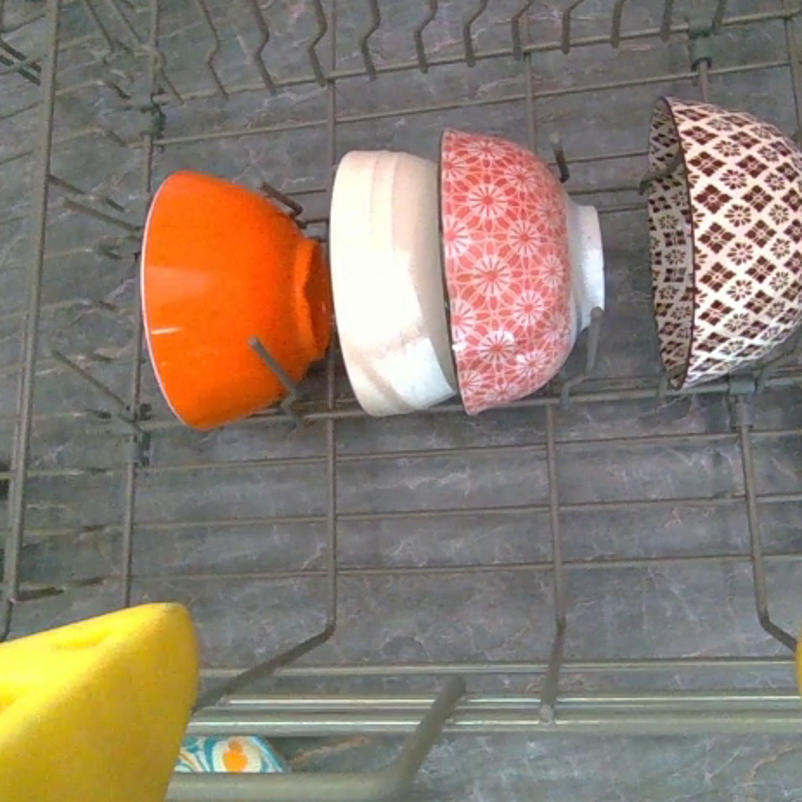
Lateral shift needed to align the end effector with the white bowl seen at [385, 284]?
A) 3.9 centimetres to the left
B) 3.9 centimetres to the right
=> A
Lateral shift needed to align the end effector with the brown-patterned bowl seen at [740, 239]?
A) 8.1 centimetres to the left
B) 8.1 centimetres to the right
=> B
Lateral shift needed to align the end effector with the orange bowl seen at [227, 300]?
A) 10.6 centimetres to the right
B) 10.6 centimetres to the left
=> B
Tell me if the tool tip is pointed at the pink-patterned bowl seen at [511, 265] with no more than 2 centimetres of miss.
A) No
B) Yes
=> B
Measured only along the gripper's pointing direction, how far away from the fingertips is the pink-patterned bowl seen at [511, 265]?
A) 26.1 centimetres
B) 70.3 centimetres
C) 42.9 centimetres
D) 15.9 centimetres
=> D
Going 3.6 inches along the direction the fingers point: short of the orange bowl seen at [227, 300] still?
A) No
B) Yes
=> B
